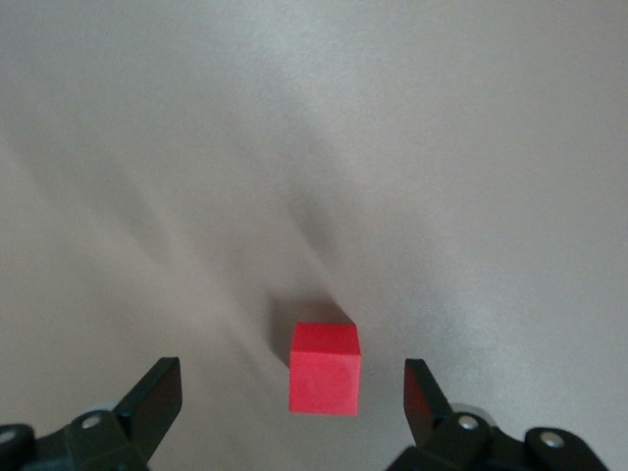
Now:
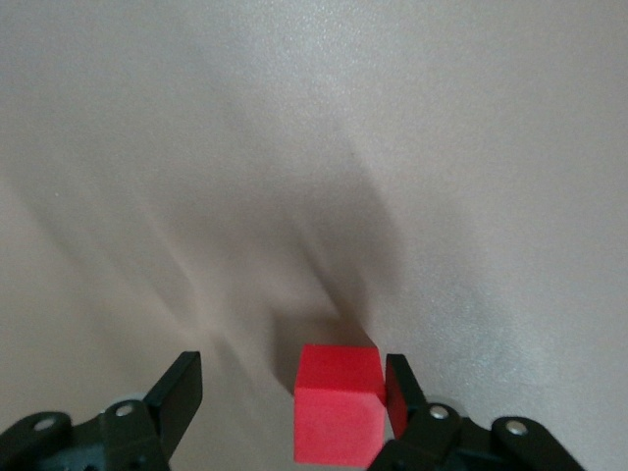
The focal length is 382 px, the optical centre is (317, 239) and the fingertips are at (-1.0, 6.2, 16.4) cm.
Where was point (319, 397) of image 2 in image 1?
[309, 359]
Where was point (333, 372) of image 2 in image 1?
[320, 341]
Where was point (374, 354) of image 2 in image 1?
[352, 329]
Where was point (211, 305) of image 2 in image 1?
[212, 290]
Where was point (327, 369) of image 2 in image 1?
[315, 339]
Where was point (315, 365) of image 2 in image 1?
[306, 336]
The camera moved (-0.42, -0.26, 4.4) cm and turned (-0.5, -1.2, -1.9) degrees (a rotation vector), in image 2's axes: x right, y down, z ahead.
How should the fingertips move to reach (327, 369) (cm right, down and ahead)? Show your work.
In image 1: (315, 339)
Lens distortion: small
Without the rotation = (315, 339) rotated by (0.5, 1.2, 1.9) degrees = (320, 335)
Disparity in y = 335 - 369 = -34 px
Pixels from centre = 335 - 239 = 96 px
Depth = (focal length · move down - pixels from centre · move ahead) / disparity = (382 · (-0.26) - 96 · 4.4) / (-34) = (-99.32 - 422.4) / (-34) = -521.72 / (-34) = 15.3 cm
Right of the camera = (x - centre x) · depth / focal length = (327 - 317) · 15.3 / 382 = 0.4 cm
Down from the camera = (y - centre y) · depth / focal length = (369 - 239) · 15.3 / 382 = 5.2 cm
From the fingertips = (right, down, depth) - fingertips = (0.4, 5.2, 15.3) - (-1.0, 6.2, 16.4) = (1.4, -1.0, -1.1) cm
Would the fingertips close on that exact spot? maybe
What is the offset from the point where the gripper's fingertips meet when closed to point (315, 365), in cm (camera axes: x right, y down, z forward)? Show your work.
In image 1: (306, 336)
Lens distortion: small
Without the rotation = (306, 336) rotated by (0.5, 1.2, 1.9) degrees = (311, 332)
Disparity in y = 332 - 365 = -33 px
Pixels from centre = 332 - 239 = 93 px
Depth = (focal length · move down - pixels from centre · move ahead) / disparity = (382 · (-0.26) - 93 · 4.4) / (-33) = (-99.32 - 409.2) / (-33) = -508.52 / (-33) = 15.4 cm
Right of the camera = (x - centre x) · depth / focal length = (315 - 317) · 15.4 / 382 = -0.1 cm
Down from the camera = (y - centre y) · depth / focal length = (365 - 239) · 15.4 / 382 = 5.1 cm
From the fingertips = (right, down, depth) - fingertips = (-0.1, 5.1, 15.4) - (-1.0, 6.2, 16.4) = (0.9, -1.1, -1.0) cm
Would the fingertips close on that exact spot? maybe
